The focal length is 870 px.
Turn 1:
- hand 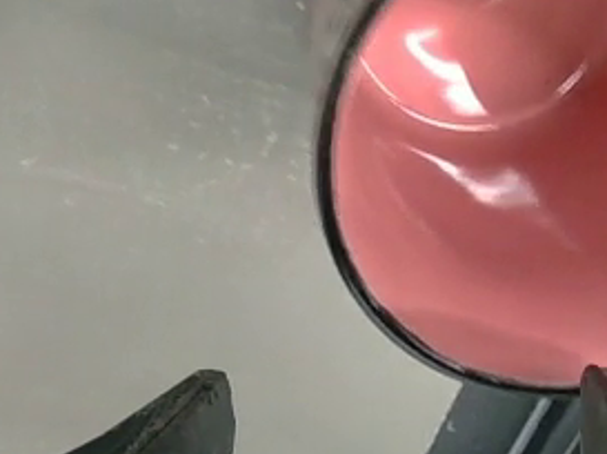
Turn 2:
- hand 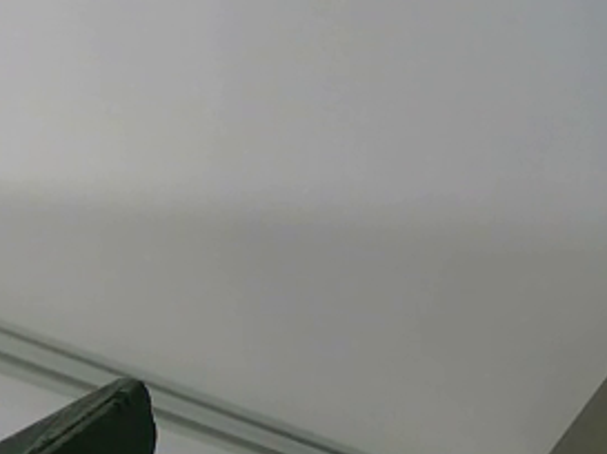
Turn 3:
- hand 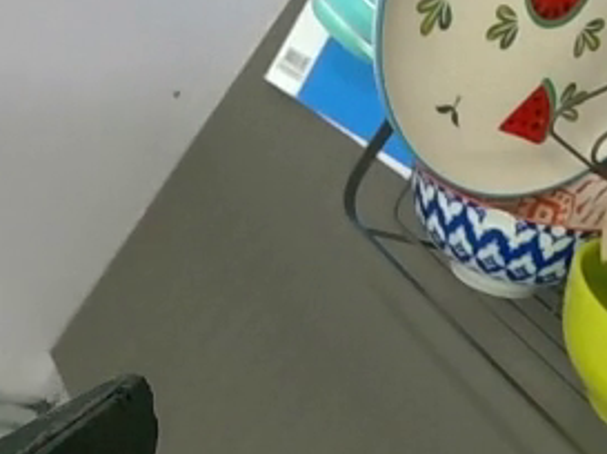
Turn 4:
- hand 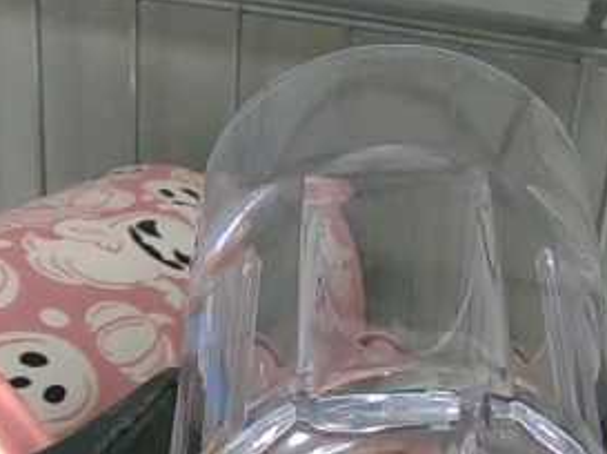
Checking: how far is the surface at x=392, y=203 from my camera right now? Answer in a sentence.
Its depth is about 5.2 inches.

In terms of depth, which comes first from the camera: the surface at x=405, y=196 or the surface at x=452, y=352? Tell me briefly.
The surface at x=452, y=352, I think.

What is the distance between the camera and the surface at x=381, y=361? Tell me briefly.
Roughly 4.3 inches.

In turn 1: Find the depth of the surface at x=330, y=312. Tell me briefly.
10.9 inches.

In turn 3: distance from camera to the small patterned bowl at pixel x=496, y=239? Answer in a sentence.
The camera is 15.1 inches from the small patterned bowl at pixel x=496, y=239.

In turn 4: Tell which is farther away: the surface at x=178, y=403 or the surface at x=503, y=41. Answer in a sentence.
The surface at x=503, y=41 is further.

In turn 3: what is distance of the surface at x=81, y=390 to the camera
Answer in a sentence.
It's 30.7 inches away.

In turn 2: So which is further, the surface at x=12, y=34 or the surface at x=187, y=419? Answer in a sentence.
The farther one is the surface at x=187, y=419.

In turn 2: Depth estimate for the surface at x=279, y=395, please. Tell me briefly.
Somewhere near 31.6 inches.

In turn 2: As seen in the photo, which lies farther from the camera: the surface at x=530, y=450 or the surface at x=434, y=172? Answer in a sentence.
The surface at x=530, y=450 is the farther one.

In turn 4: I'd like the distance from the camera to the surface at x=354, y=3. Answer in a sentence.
The surface at x=354, y=3 sits about 9.5 inches away.

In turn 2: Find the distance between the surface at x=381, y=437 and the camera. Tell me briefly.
Looks like 32.4 inches.

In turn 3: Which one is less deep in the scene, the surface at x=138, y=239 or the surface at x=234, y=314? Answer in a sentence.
The surface at x=234, y=314 sits closer.

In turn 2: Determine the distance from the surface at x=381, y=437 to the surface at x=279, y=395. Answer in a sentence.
I'd say 4.3 inches.

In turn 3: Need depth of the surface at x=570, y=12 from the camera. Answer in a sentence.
It's about 16.4 inches away.

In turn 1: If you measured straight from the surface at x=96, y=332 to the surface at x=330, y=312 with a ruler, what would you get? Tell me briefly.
Around 2.9 inches.

